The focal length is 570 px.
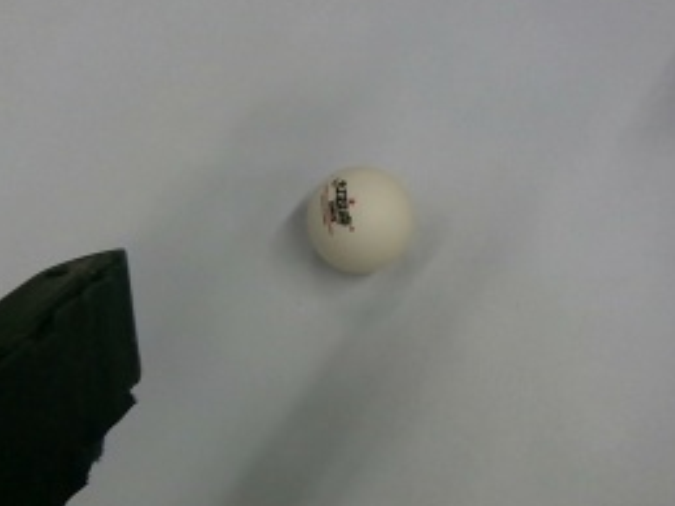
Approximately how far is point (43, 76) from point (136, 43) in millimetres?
44

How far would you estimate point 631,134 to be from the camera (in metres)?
0.247

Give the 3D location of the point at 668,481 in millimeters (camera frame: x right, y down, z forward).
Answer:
(124, 85, 205)

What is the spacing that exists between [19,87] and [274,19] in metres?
0.118

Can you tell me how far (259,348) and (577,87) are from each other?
18.3 centimetres

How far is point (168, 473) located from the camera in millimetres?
208

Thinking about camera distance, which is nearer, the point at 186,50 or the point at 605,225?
the point at 605,225

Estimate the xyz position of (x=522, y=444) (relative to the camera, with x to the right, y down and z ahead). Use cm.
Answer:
(7.0, 7.2, 21.0)

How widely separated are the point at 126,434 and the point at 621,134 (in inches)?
9.46

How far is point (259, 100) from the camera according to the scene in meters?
0.254

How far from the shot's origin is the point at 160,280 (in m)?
0.230

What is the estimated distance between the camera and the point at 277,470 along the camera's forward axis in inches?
8.19

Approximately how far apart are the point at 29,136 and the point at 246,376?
14.2 centimetres

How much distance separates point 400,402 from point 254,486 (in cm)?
6.1

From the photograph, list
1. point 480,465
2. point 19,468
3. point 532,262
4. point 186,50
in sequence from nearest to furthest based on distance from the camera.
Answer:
point 19,468, point 480,465, point 532,262, point 186,50

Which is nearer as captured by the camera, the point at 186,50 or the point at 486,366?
the point at 486,366

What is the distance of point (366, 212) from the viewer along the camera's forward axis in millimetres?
197

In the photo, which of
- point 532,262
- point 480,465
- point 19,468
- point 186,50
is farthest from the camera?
point 186,50

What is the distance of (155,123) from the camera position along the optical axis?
25.1cm

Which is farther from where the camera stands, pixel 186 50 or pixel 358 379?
pixel 186 50

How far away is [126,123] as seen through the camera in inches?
9.88

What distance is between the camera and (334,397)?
8.49 inches

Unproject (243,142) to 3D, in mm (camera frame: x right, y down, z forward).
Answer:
(-41, -48, 248)
